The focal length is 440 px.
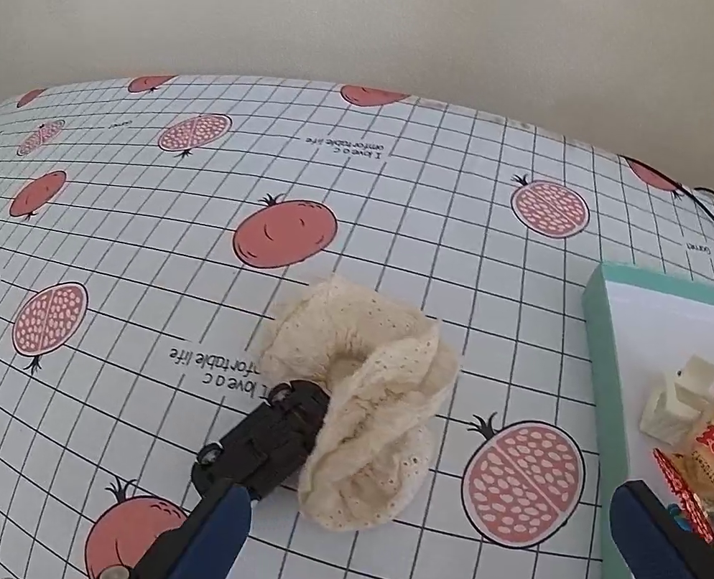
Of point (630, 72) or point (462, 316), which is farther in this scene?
point (630, 72)

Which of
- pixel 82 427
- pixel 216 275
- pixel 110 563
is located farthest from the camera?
pixel 216 275

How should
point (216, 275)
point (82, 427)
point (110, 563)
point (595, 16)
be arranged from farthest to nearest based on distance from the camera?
1. point (595, 16)
2. point (216, 275)
3. point (82, 427)
4. point (110, 563)

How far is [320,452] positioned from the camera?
0.515 feet

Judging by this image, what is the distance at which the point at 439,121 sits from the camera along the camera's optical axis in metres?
0.385

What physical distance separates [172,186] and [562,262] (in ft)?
0.998

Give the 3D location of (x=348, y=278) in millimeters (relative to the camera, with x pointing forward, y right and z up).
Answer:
(271, -5, 7)

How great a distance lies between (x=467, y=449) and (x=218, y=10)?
1.871 ft

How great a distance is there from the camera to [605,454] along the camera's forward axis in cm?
18.9

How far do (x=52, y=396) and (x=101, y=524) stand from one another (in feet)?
0.299

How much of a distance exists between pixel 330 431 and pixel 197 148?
0.306 m

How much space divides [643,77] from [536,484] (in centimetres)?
42.9

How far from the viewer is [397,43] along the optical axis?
44.4 cm

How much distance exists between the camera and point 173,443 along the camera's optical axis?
0.208 m

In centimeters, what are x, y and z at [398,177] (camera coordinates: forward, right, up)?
(33.2, 3.0, 8.7)

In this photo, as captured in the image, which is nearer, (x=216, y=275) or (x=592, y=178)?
(x=216, y=275)

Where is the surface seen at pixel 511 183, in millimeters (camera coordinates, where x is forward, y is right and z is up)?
(333, 121, 89)

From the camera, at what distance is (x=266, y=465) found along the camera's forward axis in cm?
17.7

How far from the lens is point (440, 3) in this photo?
1.294ft

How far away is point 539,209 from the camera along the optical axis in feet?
1.030

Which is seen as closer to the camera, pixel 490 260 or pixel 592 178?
pixel 490 260

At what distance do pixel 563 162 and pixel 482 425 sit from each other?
26.6 cm

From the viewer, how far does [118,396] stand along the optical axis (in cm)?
22.5
